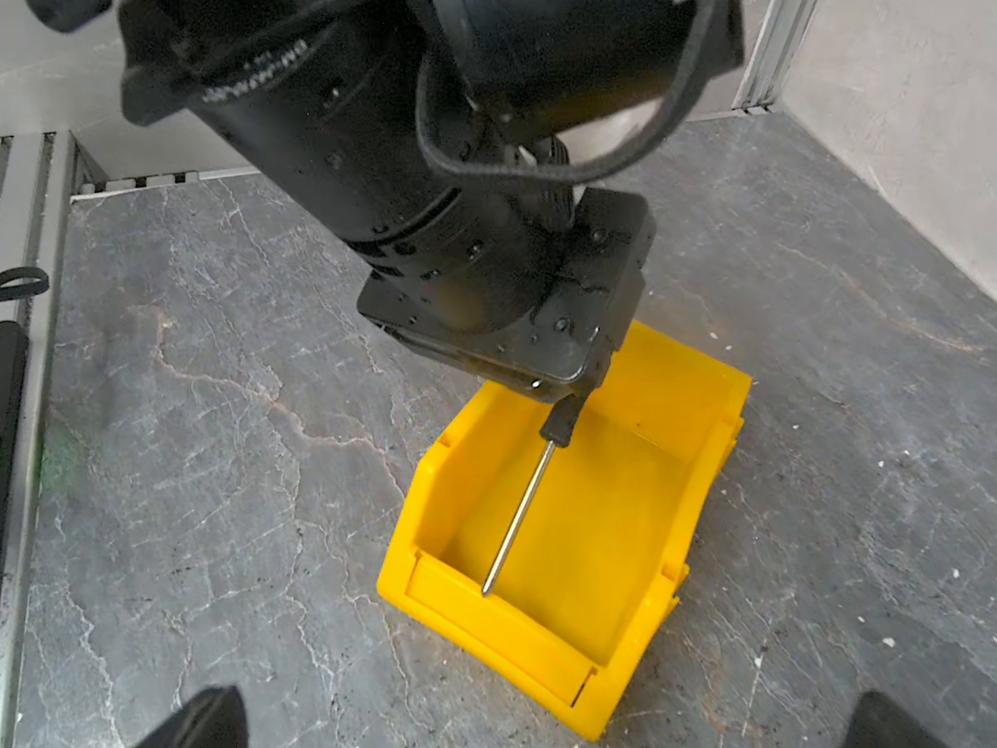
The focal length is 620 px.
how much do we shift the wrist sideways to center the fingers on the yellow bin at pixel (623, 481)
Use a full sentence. In the left-right direction, the yellow bin at pixel (623, 481) is displaced from the claw by 50 millimeters right.
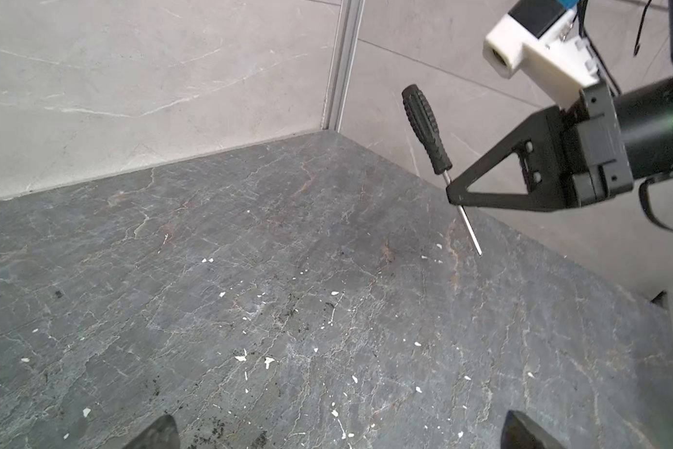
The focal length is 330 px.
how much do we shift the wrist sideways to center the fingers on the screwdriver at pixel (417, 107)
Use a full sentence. In the left-right direction, the screwdriver at pixel (417, 107) is displaced from the claw by 67 millimeters right.
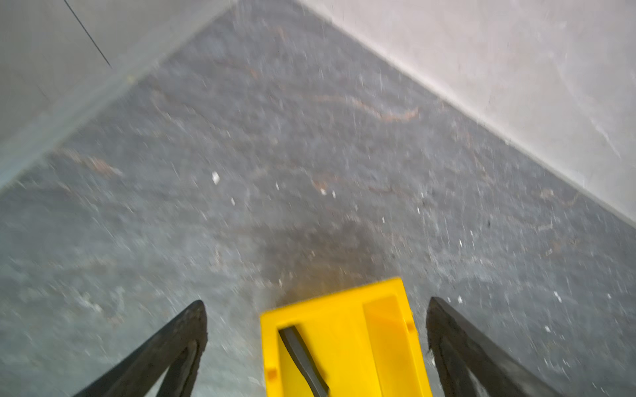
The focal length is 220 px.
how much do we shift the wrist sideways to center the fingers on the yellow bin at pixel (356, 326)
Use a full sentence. In the left-right direction, the yellow bin at pixel (356, 326) is displaced from the claw by 44 millimeters right.
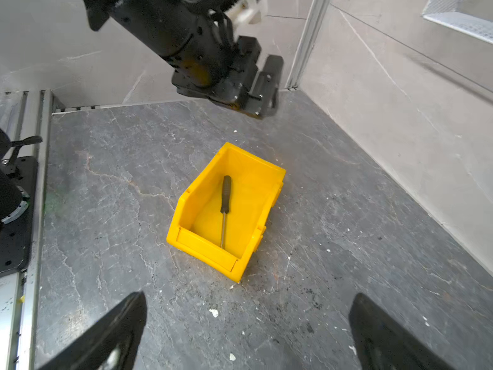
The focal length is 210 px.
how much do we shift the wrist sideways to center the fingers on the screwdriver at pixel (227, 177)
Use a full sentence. In the left-right direction, the screwdriver at pixel (227, 177) is displaced from the claw by 40 millimeters left.
